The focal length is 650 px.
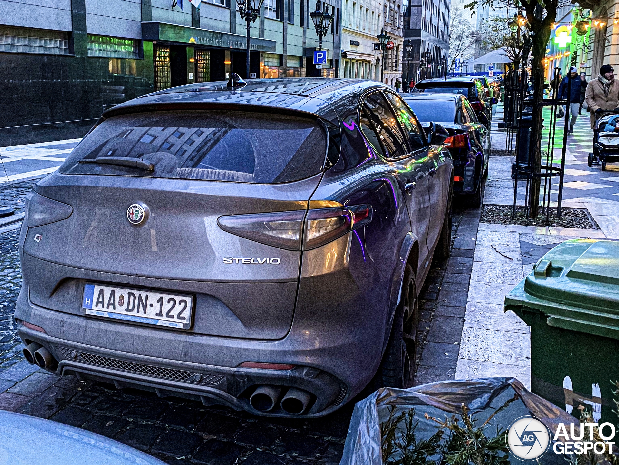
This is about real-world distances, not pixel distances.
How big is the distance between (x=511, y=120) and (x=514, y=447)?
1422 cm

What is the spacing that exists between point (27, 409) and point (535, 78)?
6.87m

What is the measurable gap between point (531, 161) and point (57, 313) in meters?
6.34

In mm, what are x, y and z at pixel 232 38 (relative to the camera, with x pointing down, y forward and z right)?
(-8568, 28891, -3396)

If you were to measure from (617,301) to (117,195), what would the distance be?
6.36 ft

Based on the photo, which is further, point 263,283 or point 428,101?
point 428,101

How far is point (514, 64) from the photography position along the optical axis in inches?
944

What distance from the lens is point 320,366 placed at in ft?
8.47

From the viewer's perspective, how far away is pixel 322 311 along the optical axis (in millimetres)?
2602

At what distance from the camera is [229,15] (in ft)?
96.0

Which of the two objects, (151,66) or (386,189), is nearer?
(386,189)

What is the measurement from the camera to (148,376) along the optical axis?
2.69 meters

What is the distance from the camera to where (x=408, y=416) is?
184 cm

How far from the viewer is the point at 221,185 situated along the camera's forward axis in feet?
8.70

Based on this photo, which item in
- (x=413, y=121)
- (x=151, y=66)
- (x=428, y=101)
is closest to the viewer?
(x=413, y=121)

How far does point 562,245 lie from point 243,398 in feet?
4.77

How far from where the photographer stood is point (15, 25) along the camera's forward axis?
16.2m

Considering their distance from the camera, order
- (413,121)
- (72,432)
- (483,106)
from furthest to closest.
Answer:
(483,106), (413,121), (72,432)

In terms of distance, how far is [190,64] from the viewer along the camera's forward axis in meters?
26.3

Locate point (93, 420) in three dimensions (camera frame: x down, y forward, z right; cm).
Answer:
(93, 322, -107)

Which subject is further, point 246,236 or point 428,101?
point 428,101

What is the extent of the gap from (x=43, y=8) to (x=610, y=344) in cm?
1814

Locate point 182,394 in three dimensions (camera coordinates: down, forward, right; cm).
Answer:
(67, 270, -52)
